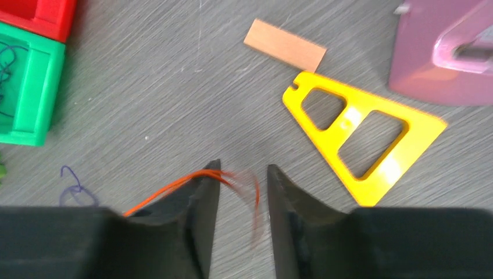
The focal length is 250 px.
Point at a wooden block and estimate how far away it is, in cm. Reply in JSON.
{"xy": [279, 43], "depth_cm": 23.6}
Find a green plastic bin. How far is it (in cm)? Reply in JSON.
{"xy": [29, 77], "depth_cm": 26.8}
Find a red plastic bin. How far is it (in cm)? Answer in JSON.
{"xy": [43, 17], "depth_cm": 26.4}
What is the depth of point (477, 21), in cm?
13.9
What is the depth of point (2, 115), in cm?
32.2
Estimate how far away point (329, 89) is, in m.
0.224
